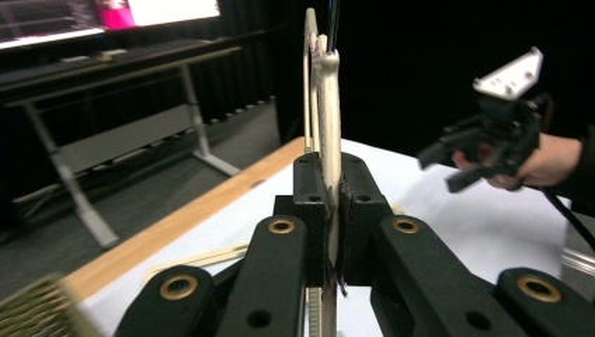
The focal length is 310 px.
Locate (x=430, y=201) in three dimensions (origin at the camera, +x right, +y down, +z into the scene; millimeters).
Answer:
(241, 59, 554)

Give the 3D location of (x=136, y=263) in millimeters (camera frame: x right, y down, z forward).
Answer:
(-265, 155, 500)

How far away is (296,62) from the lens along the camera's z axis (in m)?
1.598

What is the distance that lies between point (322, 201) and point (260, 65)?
9.502ft

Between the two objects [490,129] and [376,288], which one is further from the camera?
[490,129]

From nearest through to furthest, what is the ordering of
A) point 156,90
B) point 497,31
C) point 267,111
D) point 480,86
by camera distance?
1. point 480,86
2. point 497,31
3. point 156,90
4. point 267,111

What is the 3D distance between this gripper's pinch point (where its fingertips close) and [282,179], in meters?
0.542

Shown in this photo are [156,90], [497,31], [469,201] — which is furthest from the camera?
[156,90]

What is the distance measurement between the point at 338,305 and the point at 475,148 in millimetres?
270

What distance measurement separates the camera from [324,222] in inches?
3.15

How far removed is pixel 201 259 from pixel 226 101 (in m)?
2.325

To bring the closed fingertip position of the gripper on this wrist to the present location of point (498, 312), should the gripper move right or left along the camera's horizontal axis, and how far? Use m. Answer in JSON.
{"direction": "right", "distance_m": 0.023}

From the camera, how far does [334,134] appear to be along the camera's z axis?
0.288 feet

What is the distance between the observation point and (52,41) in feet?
4.267

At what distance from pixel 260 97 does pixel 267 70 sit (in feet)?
0.840

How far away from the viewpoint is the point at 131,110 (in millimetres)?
1985

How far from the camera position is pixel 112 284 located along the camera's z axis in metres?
0.445

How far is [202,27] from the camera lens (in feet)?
7.144

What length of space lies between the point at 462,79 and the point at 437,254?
1.150 meters

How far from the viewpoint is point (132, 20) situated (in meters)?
1.466

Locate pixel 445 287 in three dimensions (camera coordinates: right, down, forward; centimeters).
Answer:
(2.6, 2.1, 5.4)

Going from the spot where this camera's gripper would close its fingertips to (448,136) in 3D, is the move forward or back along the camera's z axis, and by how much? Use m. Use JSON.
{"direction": "forward", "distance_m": 0.296}

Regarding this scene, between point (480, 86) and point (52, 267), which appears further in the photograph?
point (52, 267)

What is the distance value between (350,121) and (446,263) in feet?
4.888

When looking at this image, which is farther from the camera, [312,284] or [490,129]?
[490,129]

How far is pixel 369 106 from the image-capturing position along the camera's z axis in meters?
1.386

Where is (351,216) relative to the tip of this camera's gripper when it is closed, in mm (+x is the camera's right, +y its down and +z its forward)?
(4, 5, -35)
